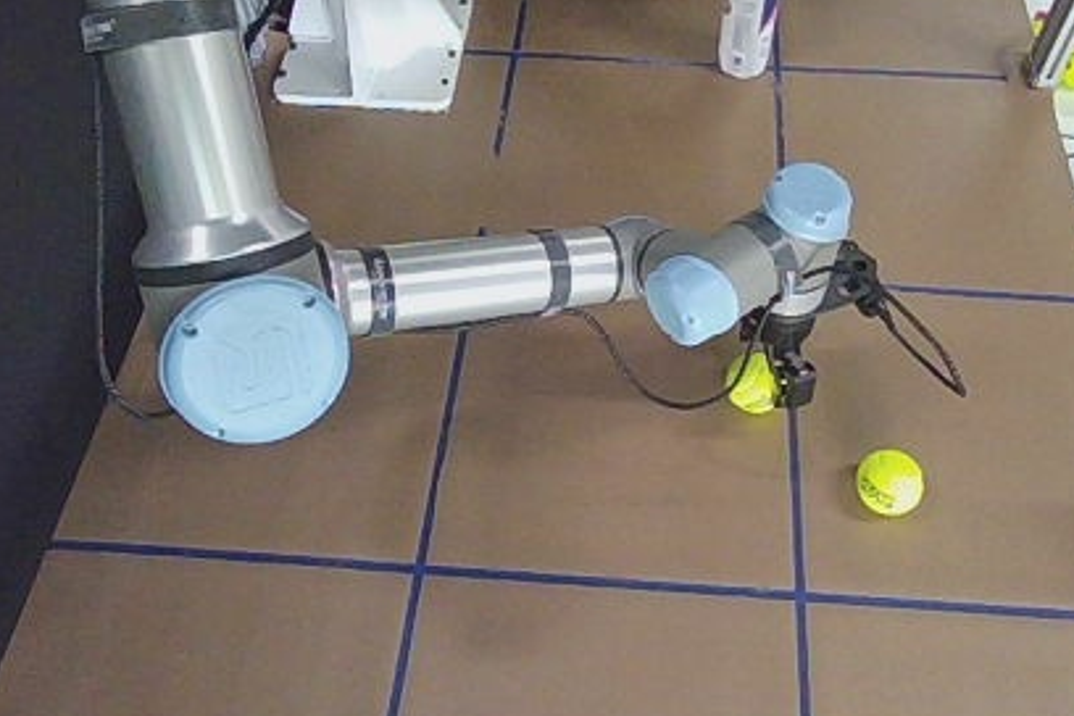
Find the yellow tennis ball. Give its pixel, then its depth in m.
(891, 480), 1.019 m
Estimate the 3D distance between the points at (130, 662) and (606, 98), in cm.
93.5
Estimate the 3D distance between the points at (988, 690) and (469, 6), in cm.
118.1
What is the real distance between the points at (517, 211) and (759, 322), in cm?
44.8
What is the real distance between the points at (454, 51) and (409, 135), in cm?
16.2
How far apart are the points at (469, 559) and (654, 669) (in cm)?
22.3
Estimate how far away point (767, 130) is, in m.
1.40
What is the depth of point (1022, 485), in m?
1.08
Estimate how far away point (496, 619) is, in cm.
99.6
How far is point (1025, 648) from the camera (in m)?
0.98
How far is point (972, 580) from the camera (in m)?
1.02
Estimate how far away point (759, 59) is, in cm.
141.6
